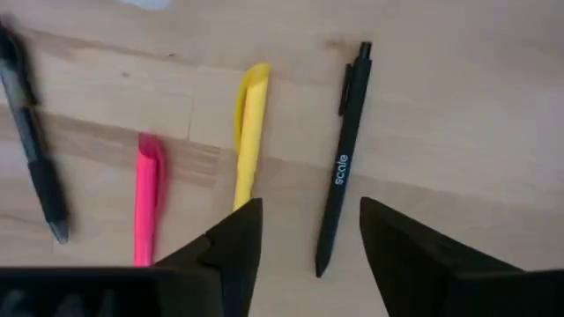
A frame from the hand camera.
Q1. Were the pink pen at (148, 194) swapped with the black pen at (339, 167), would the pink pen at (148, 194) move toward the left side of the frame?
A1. no

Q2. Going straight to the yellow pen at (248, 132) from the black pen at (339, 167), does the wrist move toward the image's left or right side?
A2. left

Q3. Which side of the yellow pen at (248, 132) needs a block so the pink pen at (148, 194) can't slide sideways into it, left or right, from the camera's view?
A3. left

